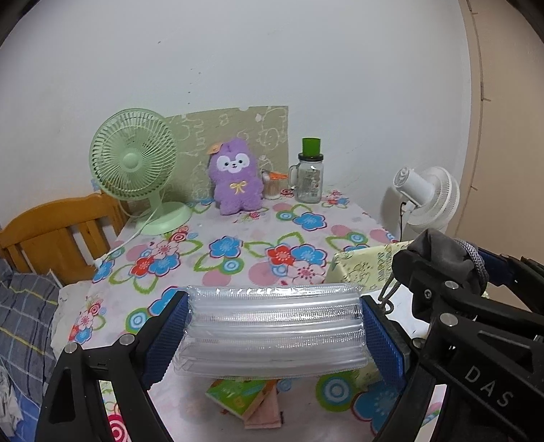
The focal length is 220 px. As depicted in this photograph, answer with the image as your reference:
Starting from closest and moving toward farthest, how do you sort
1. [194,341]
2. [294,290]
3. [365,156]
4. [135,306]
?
[194,341], [294,290], [135,306], [365,156]

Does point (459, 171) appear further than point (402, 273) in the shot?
Yes

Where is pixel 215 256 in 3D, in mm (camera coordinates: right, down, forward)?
(-116, 73, 439)

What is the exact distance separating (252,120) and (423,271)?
2.127 ft

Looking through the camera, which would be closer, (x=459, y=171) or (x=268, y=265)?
(x=268, y=265)

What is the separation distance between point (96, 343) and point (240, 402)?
264 millimetres

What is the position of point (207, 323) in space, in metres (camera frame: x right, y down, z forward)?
(-0.033, 0.052, 0.101)

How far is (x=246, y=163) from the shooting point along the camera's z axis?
60.0 centimetres

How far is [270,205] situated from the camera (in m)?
0.640

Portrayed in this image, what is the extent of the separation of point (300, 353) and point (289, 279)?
0.941ft

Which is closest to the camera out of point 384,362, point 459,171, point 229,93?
point 384,362

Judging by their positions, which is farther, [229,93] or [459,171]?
[459,171]

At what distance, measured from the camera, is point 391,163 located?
81.3cm

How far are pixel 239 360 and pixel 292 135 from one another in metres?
0.690

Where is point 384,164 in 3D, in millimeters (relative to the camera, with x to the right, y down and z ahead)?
(456, -237, 805)

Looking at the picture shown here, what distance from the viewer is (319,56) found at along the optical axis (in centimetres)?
56.6

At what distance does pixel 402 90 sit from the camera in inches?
26.21

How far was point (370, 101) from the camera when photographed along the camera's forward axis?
2.201 ft

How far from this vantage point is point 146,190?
447 mm

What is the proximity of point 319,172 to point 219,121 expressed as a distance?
1.097ft

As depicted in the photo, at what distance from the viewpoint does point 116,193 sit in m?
0.420

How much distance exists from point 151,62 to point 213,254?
0.591 meters

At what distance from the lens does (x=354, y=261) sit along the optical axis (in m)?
0.282
